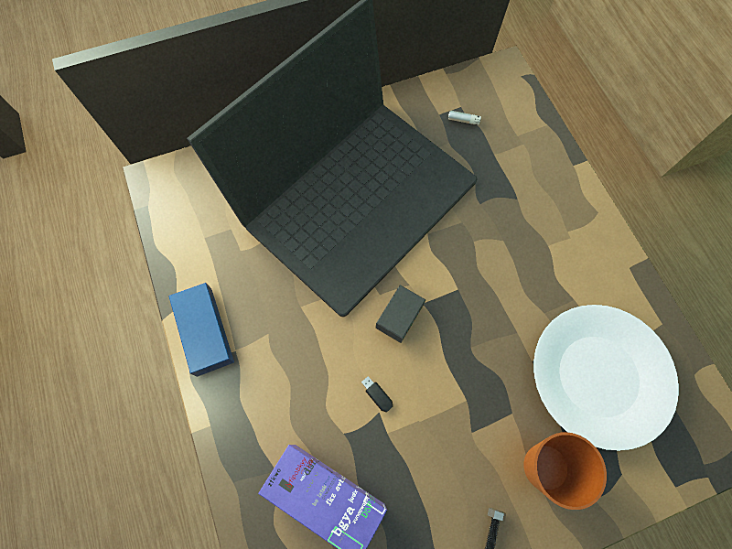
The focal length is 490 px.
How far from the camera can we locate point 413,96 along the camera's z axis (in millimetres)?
806

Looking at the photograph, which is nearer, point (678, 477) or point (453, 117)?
point (678, 477)

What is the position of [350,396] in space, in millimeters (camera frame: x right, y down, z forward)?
(-20, 162, 643)

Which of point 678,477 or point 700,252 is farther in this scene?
point 700,252

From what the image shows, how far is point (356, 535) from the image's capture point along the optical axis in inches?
20.86

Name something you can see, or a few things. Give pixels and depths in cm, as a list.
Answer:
- plate [606, 377]: 65.2 cm
- box [200, 329]: 64.0 cm
- cup [566, 470]: 61.2 cm
- battery [464, 117]: 77.8 cm

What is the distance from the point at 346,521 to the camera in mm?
535

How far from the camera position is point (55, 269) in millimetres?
1647

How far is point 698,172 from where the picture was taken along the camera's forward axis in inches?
71.23

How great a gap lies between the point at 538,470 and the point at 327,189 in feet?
1.575

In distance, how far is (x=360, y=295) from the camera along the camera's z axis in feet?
2.223

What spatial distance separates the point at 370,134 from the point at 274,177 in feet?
0.577

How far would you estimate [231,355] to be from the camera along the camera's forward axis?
656 millimetres

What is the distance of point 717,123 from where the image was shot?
1.507m

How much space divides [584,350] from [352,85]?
493mm

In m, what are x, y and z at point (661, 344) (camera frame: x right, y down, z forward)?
(0.395, 0.094, 0.651)

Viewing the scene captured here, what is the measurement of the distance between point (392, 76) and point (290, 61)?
0.363m

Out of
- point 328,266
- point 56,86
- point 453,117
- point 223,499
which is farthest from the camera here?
point 56,86
